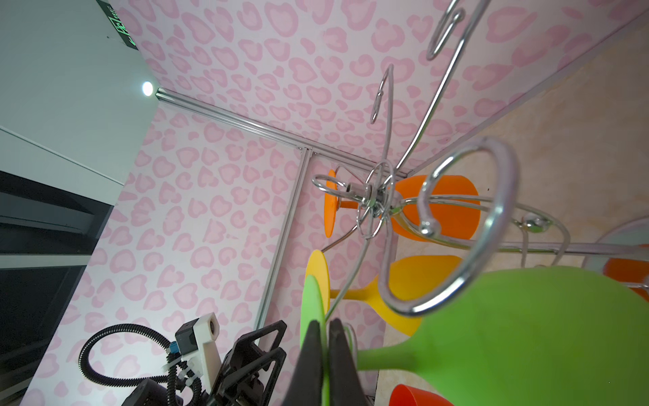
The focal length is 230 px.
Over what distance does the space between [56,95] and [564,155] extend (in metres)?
2.455

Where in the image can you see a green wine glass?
[526, 334]

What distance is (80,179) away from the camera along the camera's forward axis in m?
1.781

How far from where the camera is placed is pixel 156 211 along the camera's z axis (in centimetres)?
75.4

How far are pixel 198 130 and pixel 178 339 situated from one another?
2.336 feet

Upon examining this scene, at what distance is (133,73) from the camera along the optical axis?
195.7cm

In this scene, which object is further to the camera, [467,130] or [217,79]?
[217,79]

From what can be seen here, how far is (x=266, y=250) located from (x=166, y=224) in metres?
0.338

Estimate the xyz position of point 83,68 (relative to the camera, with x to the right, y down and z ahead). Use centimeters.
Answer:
(-166.6, -88.5, 157.9)

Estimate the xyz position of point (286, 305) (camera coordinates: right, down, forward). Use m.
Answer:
(-0.121, 0.319, 0.768)

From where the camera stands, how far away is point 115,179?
2.101 meters

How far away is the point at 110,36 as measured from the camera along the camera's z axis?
169.0 centimetres

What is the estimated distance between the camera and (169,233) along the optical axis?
0.748 meters

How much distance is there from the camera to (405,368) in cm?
10.0

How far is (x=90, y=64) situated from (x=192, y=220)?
1773 mm

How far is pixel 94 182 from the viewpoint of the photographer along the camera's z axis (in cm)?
190.9

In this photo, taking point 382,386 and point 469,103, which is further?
point 382,386

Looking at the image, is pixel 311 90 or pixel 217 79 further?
pixel 217 79
